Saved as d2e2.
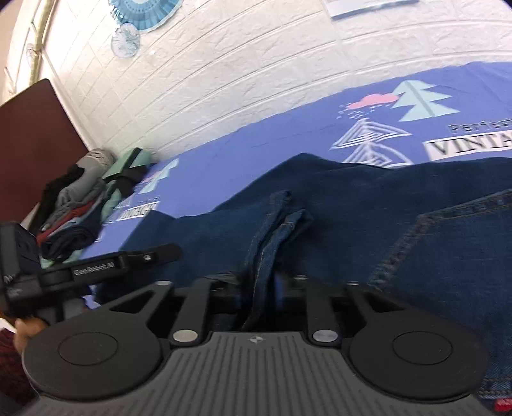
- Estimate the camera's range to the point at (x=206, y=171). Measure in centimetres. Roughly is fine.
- 41 cm
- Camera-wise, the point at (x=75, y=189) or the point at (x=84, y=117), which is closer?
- The point at (x=75, y=189)
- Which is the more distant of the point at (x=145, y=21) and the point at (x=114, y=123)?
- The point at (x=114, y=123)
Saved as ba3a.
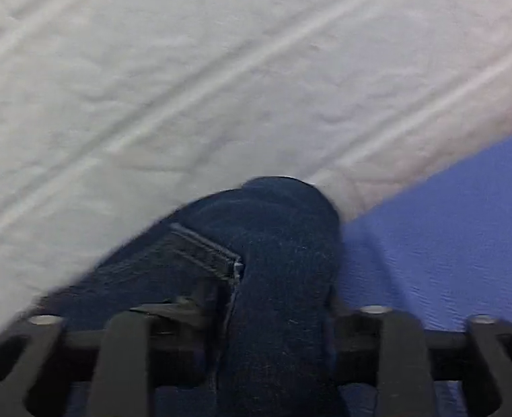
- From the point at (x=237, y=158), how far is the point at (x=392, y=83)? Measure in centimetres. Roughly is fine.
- 8 cm
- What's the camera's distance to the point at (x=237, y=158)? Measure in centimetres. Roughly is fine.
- 24 cm
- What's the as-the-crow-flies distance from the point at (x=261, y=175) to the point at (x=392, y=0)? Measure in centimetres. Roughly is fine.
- 11 cm
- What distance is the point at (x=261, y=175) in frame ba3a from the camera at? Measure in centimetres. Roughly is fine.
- 25 cm
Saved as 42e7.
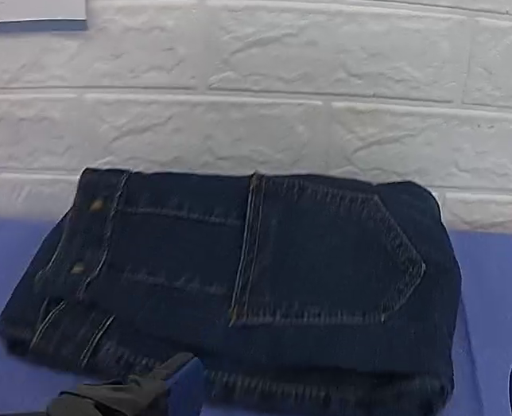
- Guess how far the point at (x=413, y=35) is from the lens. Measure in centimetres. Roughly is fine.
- 39 cm
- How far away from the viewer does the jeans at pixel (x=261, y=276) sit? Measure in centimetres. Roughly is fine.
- 33 cm
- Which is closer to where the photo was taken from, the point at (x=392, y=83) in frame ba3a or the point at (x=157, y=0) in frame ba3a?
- The point at (x=157, y=0) in frame ba3a
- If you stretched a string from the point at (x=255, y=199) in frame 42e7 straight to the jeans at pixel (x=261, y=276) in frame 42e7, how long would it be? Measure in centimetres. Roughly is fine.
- 7 cm
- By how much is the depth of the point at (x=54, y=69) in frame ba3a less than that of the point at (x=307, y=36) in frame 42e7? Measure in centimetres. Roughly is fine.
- 18 cm
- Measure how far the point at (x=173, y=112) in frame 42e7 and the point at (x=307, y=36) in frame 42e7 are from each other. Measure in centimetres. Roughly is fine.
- 11 cm
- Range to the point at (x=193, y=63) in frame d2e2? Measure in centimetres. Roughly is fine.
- 50 cm
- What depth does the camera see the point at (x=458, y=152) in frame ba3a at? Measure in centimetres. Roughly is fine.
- 26 cm
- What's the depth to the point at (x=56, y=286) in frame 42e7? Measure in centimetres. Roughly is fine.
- 34 cm
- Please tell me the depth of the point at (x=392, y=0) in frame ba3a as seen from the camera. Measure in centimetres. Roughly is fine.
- 22 cm
